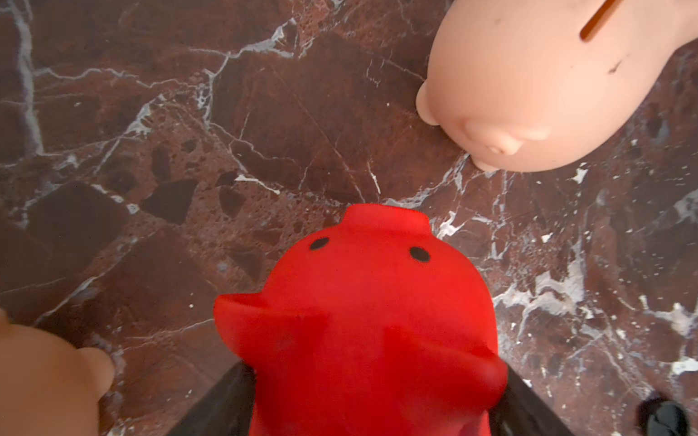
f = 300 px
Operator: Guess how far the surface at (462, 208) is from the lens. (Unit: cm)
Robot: The depth is 19.9 centimetres.
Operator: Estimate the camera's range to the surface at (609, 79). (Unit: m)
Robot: Approximately 0.105 metres.
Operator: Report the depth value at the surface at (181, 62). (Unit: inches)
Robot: About 7.3 inches from the camera.
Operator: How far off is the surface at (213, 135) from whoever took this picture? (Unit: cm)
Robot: I'd say 18.6 centimetres.
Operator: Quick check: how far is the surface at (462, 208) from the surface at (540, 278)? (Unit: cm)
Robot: Close to 7.3 centimetres.
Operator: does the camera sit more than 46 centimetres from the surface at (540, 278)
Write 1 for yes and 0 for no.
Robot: 0
